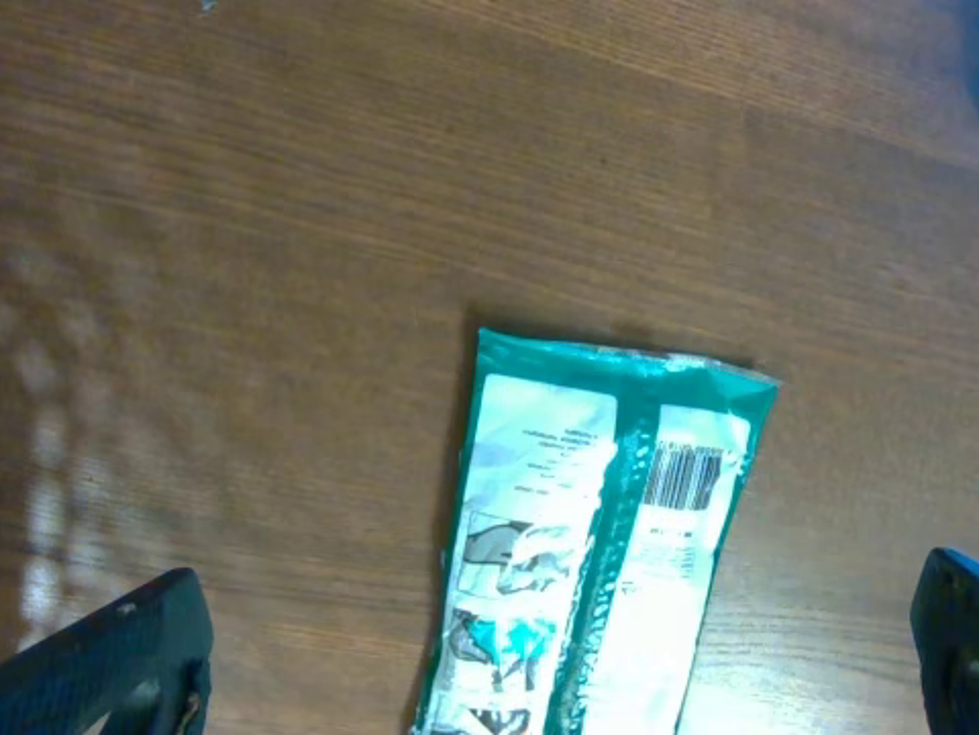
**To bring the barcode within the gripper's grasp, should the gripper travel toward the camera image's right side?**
yes

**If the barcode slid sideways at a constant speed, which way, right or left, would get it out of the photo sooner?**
right

